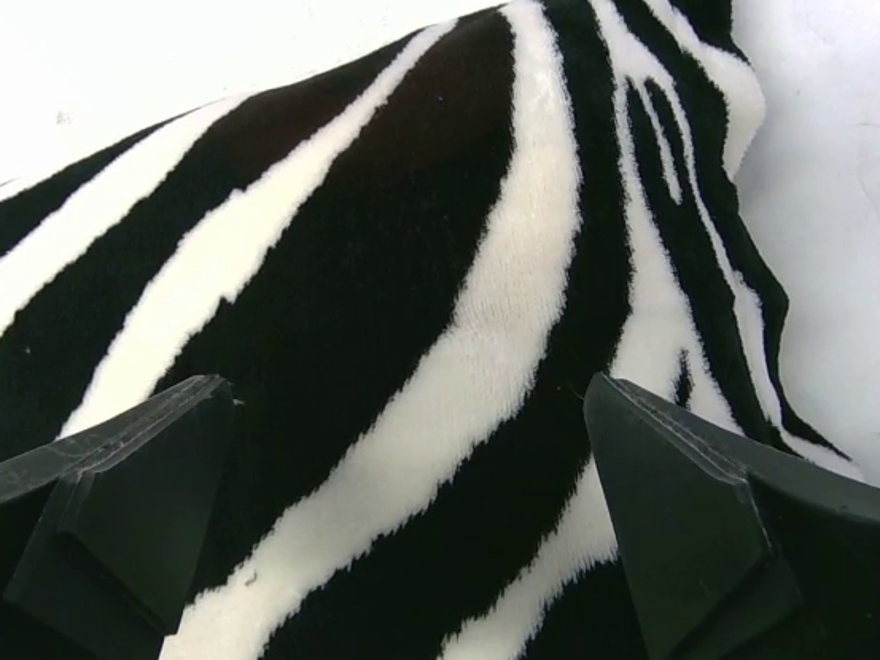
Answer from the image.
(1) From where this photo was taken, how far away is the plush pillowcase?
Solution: Depth: 0.182 metres.
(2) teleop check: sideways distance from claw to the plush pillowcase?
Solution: Approximately 0.003 metres to the right.
